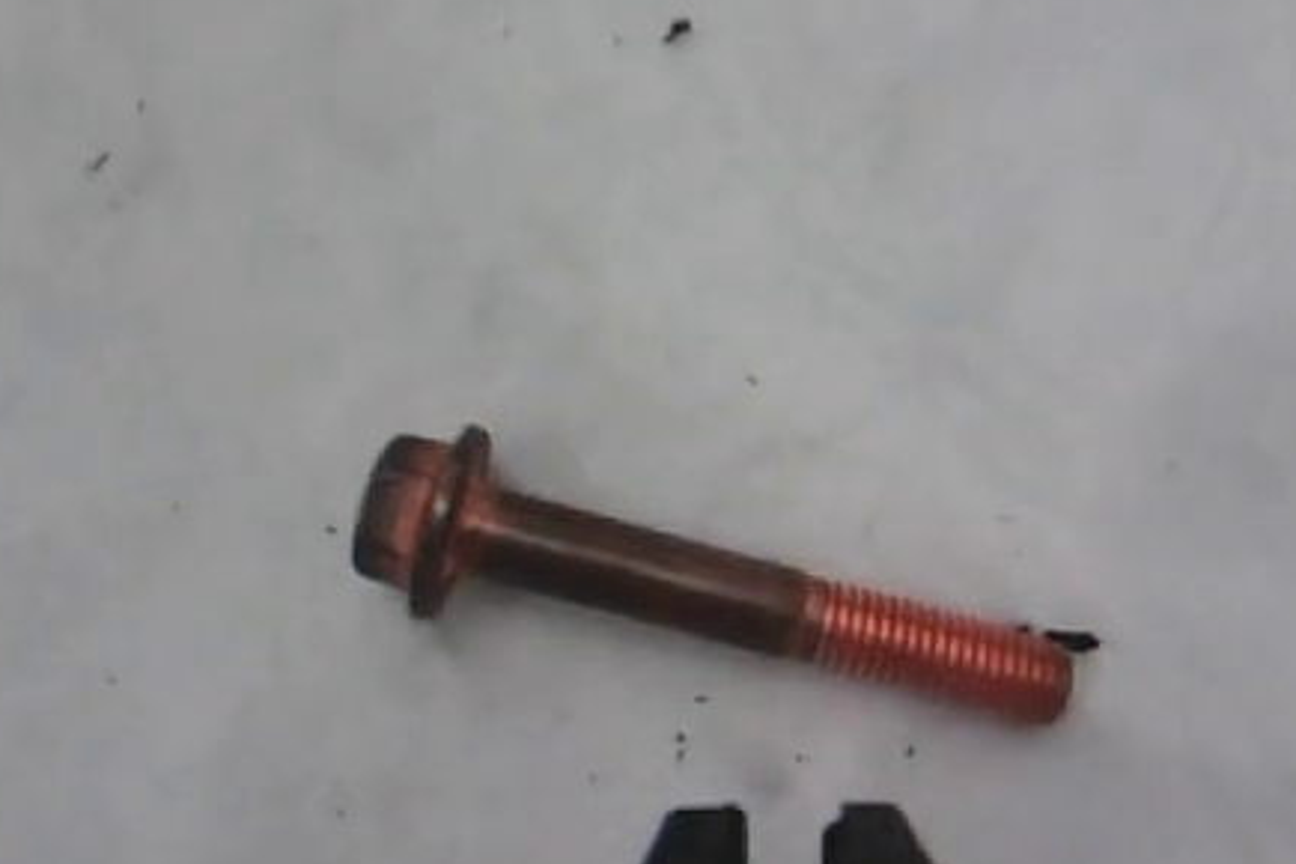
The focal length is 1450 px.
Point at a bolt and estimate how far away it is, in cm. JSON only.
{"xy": [704, 579], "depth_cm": 15.1}
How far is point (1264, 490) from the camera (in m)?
0.160
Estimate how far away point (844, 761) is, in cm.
15.8
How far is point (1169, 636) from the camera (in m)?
0.159
